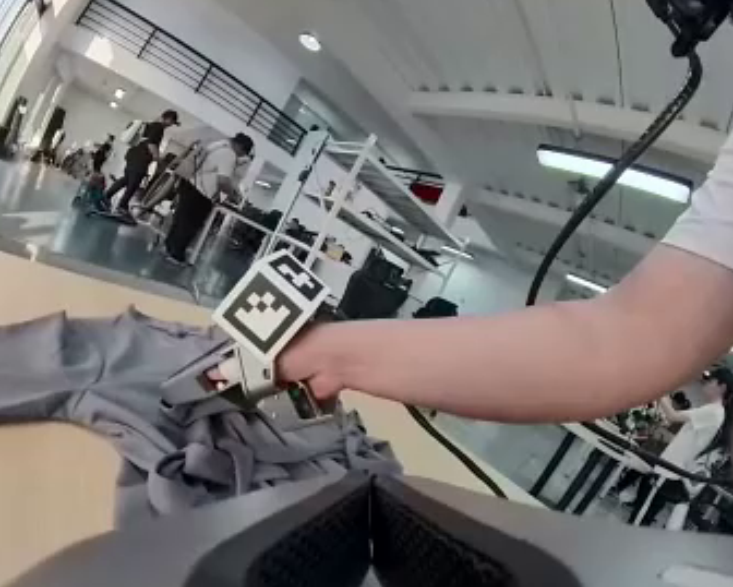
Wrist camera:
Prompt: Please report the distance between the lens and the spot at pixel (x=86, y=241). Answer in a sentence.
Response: Measured from the camera, the spot at pixel (x=86, y=241) is 2.31 m away.

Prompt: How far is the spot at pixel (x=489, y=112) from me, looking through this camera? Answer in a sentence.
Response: Along the camera's viewing axis, the spot at pixel (x=489, y=112) is 2.49 m out.

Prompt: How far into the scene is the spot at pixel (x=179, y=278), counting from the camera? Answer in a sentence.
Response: The range from the camera to the spot at pixel (x=179, y=278) is 2.76 m.

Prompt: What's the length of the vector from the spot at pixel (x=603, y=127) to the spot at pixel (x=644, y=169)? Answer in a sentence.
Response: Between the spot at pixel (x=603, y=127) and the spot at pixel (x=644, y=169), the distance is 0.41 m.

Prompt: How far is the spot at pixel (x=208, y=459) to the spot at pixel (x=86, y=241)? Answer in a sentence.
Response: Between the spot at pixel (x=208, y=459) and the spot at pixel (x=86, y=241), the distance is 3.09 m.

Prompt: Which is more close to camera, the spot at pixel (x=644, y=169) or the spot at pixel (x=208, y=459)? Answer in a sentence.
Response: Looking at the spot at pixel (x=644, y=169) and the spot at pixel (x=208, y=459), the camera sits closer to the spot at pixel (x=208, y=459).

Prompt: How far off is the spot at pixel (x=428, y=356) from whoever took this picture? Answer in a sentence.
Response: Measured from the camera, the spot at pixel (x=428, y=356) is 0.29 m away.

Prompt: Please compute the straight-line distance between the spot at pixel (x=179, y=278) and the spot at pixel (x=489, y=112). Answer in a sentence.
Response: The distance separating the spot at pixel (x=179, y=278) and the spot at pixel (x=489, y=112) is roughly 3.05 m.

